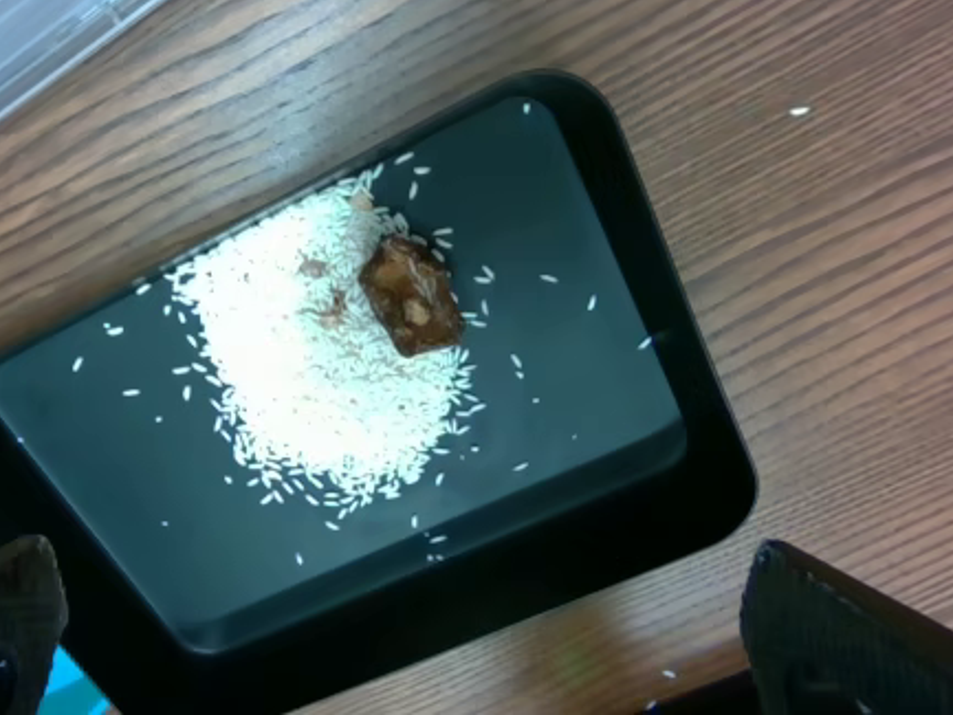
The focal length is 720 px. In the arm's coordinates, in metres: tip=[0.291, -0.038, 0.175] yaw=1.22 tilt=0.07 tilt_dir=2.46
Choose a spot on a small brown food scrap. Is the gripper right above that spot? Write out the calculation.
Small brown food scrap: at (401, 276)
Spot straight below the gripper: (390, 248)
Error right in the picture ≈ 0.004 m
Error up in the picture ≈ -0.008 m
Picture right, in the arm's axes = (cos(yaw), sin(yaw)) = (cos(1.22), sin(1.22)) = (0.344, 0.939)
Picture up, in the arm's axes = (-sin(yaw), cos(yaw)) = (-0.939, 0.344)
Move = error right * picture right + error up * picture up = 0.004 * (0.344, 0.939) + (-0.008) * (-0.939, 0.344) = (0.009, 0.001) m
Target = tip + move = (0.291, -0.038) + (0.009, 0.001) = (0.300, -0.037) m
Distance to move = sqrt(0.009^2 + 0.001^2) = 0.009 m
Lined up (within 0.02 m)? 0.009 < 0.02, so yes
